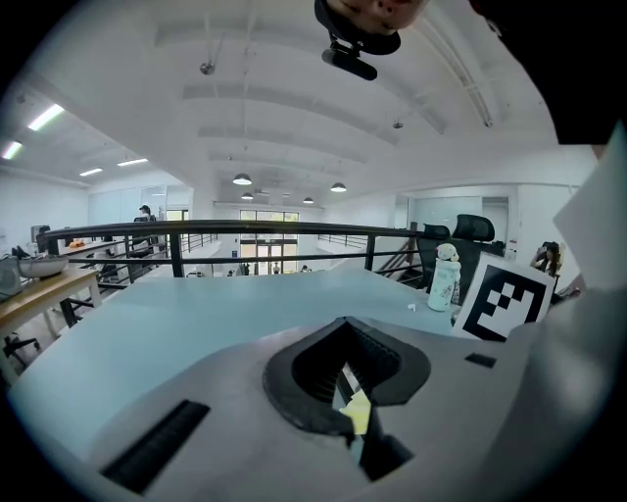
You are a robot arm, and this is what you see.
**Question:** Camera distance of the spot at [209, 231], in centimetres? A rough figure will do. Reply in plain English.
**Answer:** Seen from the camera, the spot at [209, 231] lies at a depth of 76 cm.

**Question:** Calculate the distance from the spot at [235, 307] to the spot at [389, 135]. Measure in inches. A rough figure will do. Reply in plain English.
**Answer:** The straight-line distance between the spot at [235, 307] and the spot at [389, 135] is 211 in.

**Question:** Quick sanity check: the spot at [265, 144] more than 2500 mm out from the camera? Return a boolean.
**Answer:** True

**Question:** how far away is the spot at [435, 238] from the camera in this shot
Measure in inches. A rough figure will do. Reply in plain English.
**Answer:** Seen from the camera, the spot at [435, 238] lies at a depth of 53 in.

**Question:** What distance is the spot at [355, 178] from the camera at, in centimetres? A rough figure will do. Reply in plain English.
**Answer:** From the lens, the spot at [355, 178] is about 561 cm away.

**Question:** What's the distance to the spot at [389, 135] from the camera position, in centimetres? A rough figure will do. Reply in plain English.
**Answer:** In this image, the depth of the spot at [389, 135] is roughly 348 cm.

